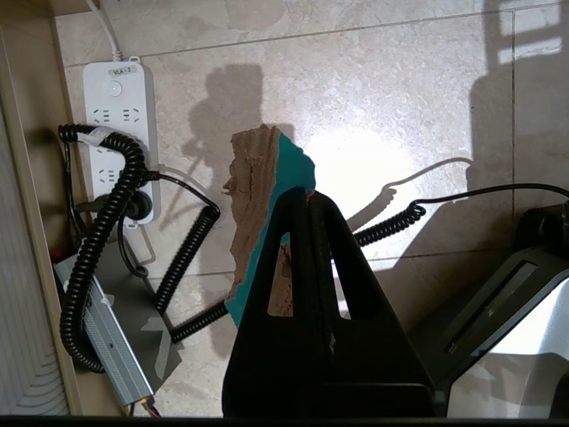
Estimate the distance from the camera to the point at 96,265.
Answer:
about 18.8in
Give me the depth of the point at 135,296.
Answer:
about 22.0in
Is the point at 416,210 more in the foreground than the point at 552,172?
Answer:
yes
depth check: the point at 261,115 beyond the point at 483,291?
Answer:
yes
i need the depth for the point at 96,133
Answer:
about 20.4in
